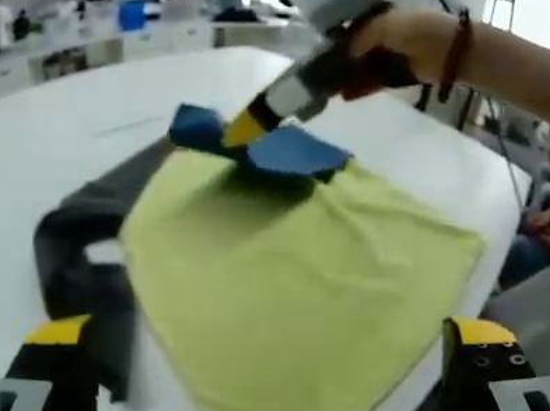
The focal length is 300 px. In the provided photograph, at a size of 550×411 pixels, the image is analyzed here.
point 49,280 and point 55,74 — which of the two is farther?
point 55,74

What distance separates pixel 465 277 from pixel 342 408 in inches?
7.91

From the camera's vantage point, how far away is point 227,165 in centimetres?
39.1

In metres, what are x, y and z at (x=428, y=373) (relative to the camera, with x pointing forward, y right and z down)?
(0.189, 0.125, 0.137)

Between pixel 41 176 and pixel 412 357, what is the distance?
503mm

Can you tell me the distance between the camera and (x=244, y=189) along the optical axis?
1.161 ft

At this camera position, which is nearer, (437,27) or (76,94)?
(437,27)

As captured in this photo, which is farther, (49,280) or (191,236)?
(191,236)

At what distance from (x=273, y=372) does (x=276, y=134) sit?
36.4 cm

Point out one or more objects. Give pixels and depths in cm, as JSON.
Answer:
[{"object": "yellow shirt", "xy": [291, 280], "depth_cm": 25.7}, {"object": "blue sleeve", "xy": [277, 151], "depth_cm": 42.0}]

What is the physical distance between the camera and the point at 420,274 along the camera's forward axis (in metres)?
0.272

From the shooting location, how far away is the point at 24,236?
0.250 m

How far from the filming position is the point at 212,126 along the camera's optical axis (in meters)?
0.266

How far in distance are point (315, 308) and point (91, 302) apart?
0.182 meters

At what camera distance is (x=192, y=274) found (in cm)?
25.0

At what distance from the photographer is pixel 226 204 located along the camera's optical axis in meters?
0.329

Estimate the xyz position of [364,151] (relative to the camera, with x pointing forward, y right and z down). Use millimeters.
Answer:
(474, 149, -89)

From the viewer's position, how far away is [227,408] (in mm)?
164
